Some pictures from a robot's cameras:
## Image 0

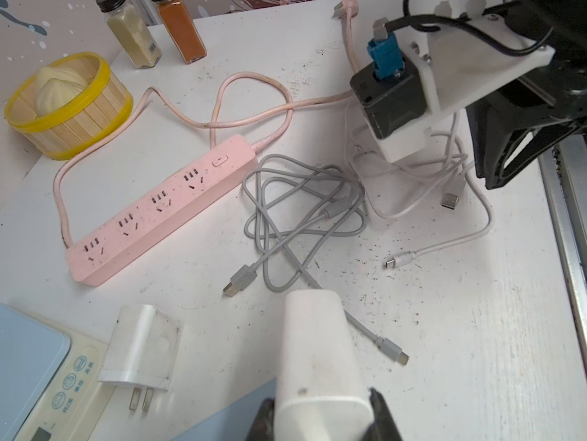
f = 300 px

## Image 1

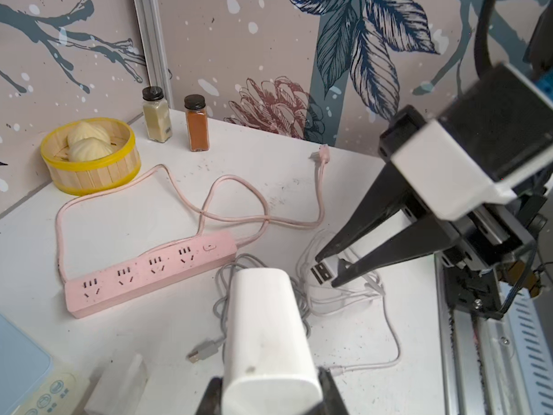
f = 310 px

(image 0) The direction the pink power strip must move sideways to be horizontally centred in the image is right.
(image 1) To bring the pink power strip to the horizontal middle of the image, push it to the right.
